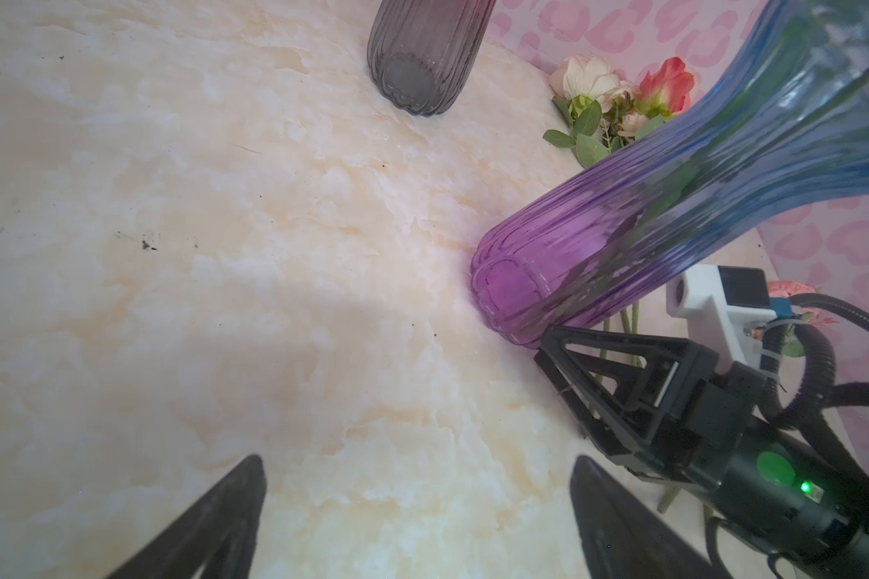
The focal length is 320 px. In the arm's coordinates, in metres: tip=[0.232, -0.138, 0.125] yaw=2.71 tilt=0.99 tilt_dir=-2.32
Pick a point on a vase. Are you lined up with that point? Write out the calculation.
Vase: at (425, 39)
Going straight down, the gripper lands at: (326, 469)
Gap right in the picture ≈ 0.039 m
Gap up in the picture ≈ 0.315 m
Picture right, in the arm's axes = (cos(yaw), sin(yaw)) = (cos(2.71), sin(2.71)) = (-0.908, 0.418)
Picture up, in the arm's axes = (-sin(yaw), cos(yaw)) = (-0.418, -0.908)
Move = gap right × picture right + gap up × picture up = 0.039 × (-0.908, 0.418) + 0.315 × (-0.418, -0.908) = (-0.167, -0.270) m
Target = tip + move = (0.232, -0.138) + (-0.167, -0.270) = (0.065, -0.408) m
Length of the move = √((-0.167)² + (-0.270)²) = 0.317 m
Lined up (within 0.02 m)? 0.317 ≥ 0.02, so no
